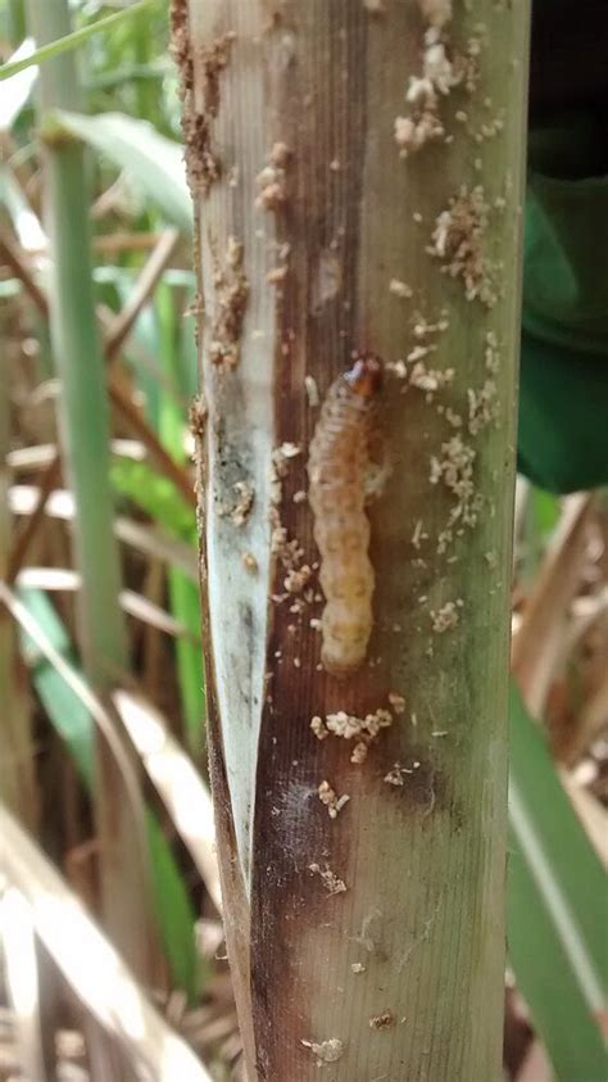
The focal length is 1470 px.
The distance from the camera to the caterpillar larva at pixel <344, 511> comes out to 11 cm.
